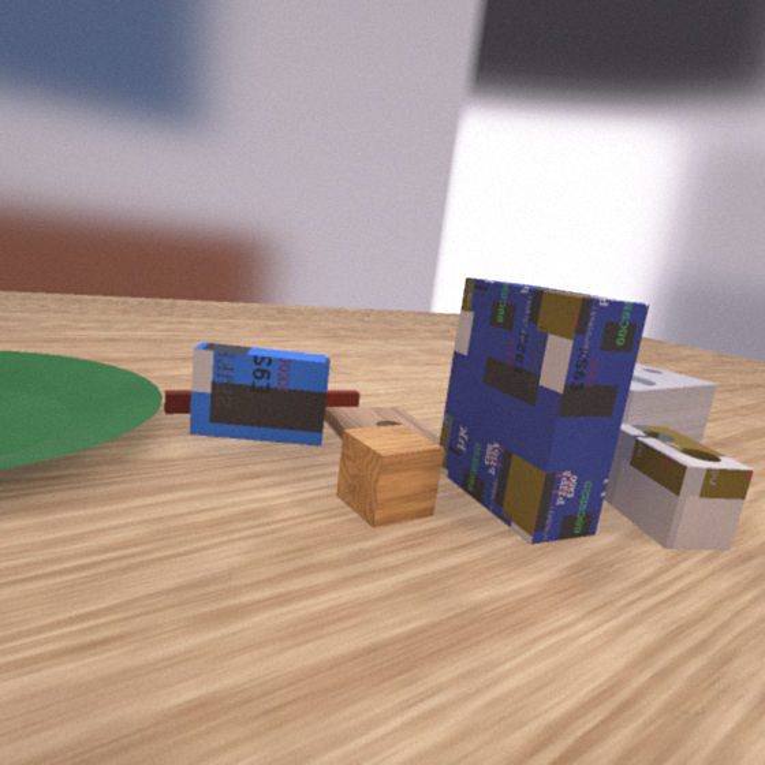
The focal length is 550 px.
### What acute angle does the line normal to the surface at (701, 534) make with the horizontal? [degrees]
0 degrees

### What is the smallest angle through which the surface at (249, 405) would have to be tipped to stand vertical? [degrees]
0 degrees

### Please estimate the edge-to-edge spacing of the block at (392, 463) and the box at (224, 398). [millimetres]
73 mm

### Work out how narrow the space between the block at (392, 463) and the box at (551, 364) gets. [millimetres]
36 mm

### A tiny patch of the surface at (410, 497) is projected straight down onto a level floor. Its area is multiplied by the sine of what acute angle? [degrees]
0 degrees

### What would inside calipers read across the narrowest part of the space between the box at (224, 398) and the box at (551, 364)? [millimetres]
82 mm

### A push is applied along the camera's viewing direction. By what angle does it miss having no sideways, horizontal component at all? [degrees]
77 degrees

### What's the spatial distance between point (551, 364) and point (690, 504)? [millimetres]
114 mm

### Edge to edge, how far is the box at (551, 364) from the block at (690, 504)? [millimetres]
35 mm

